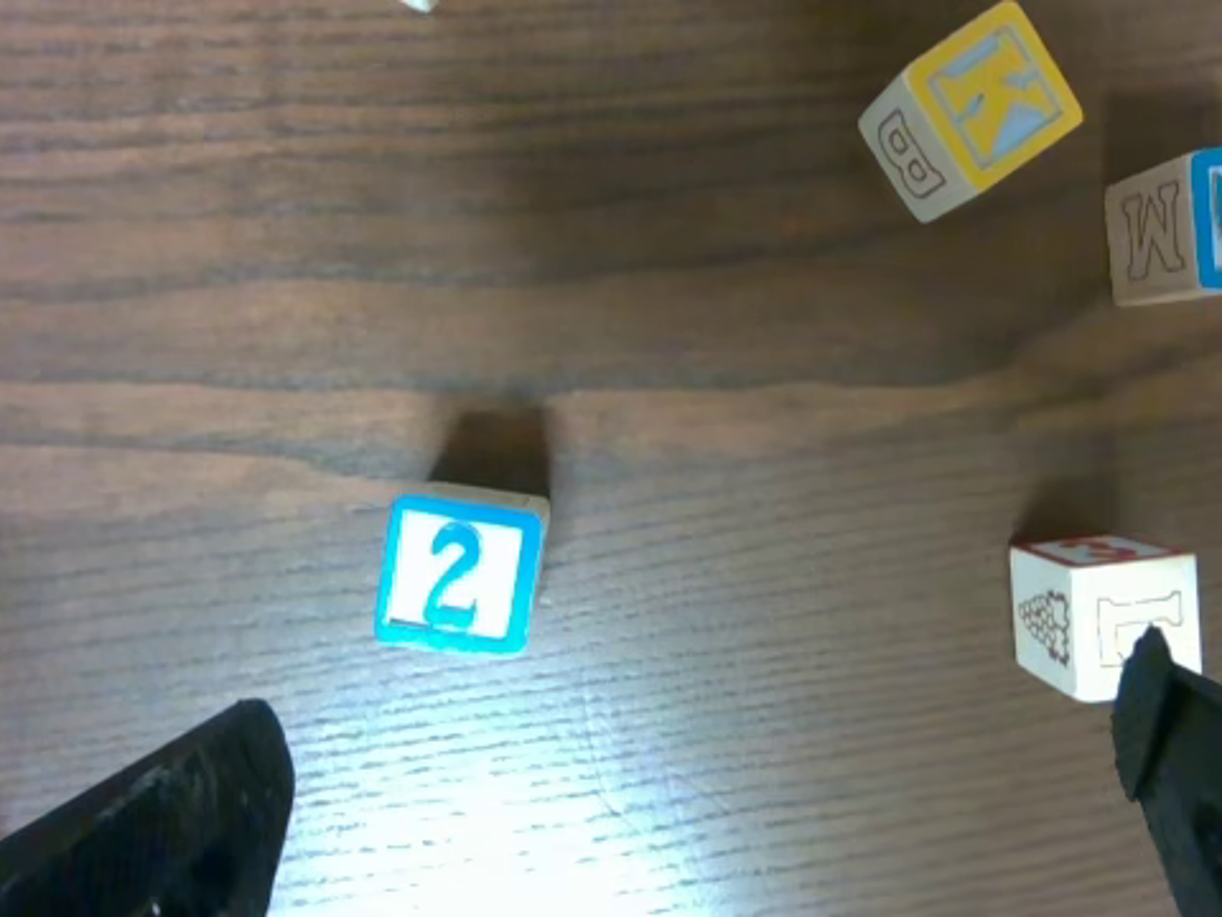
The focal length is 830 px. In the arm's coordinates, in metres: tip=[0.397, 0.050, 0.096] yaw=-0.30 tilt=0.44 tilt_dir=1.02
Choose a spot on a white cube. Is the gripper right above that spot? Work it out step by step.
White cube: at (1103, 612)
Where the gripper would land: (634, 601)
Error right in the picture: about 0.100 m
Error up in the picture: about 0.002 m
Picture right, in the arm's axes = (cos(yaw), sin(yaw)) = (cos(-0.30), sin(-0.30)) = (0.955, -0.296)
Picture up, in the arm's axes = (-sin(yaw), cos(yaw)) = (0.296, 0.955)
Move = error right * picture right + error up * picture up = 0.100 * (0.955, -0.296) + 0.002 * (0.296, 0.955) = (0.096, -0.028) m
Target = tip + move = (0.397, 0.050) + (0.096, -0.028) = (0.493, 0.022) m
Distance to move = sqrt(0.096^2 + (-0.028)^2) = 0.100 m
Lined up (within 0.02 m)? 0.100 >= 0.02, so no
